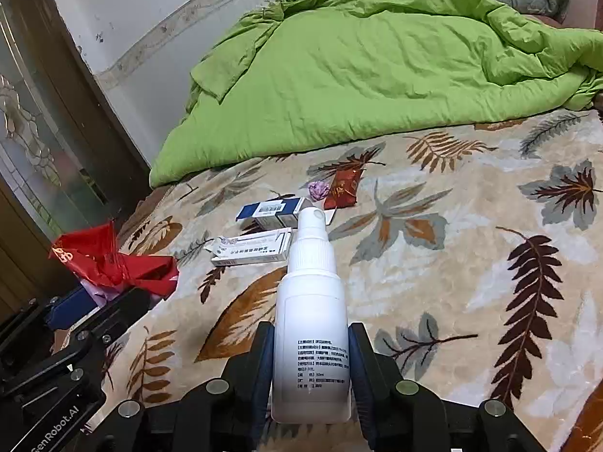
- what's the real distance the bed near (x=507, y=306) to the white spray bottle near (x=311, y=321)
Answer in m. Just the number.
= 0.197
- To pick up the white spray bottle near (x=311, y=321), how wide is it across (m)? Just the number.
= 0.028
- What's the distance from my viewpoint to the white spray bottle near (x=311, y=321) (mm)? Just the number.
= 108
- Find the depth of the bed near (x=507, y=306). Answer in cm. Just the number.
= 20.8
